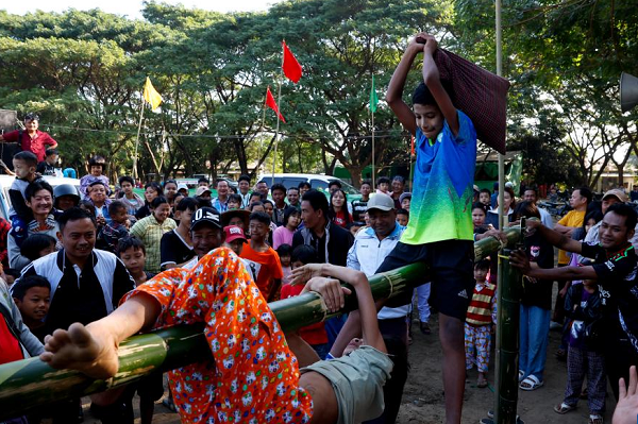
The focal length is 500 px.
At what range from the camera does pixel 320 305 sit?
5.53 ft

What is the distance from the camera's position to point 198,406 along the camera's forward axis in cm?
160

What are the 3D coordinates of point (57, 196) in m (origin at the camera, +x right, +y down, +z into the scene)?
(-2.47, -0.15, 4.71)

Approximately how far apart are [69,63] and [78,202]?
66.9 feet

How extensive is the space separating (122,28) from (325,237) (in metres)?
21.6

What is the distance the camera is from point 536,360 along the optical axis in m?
4.74

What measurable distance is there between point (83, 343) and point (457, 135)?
6.29ft

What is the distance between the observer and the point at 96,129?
875 inches

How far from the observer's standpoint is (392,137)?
23.6 m

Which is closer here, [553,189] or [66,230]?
[66,230]

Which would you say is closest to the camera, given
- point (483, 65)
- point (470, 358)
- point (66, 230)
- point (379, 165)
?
point (66, 230)

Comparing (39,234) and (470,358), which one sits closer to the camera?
(39,234)

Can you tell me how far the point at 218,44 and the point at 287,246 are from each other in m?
19.7

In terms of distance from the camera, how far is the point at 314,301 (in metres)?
1.69

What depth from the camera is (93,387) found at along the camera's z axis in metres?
1.10

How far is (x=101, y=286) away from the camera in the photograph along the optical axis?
3114 mm

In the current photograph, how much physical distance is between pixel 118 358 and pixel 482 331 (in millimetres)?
4369

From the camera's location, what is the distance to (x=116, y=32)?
75.0 feet

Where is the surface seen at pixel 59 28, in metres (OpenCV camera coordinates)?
(-11.52, -8.15, 22.22)

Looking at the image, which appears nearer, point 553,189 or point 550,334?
point 550,334

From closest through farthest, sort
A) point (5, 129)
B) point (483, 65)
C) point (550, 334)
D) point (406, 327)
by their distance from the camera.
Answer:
point (406, 327), point (550, 334), point (5, 129), point (483, 65)

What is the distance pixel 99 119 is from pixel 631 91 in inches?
833

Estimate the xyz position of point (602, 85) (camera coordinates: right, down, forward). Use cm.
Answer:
(683, -305, 1194)
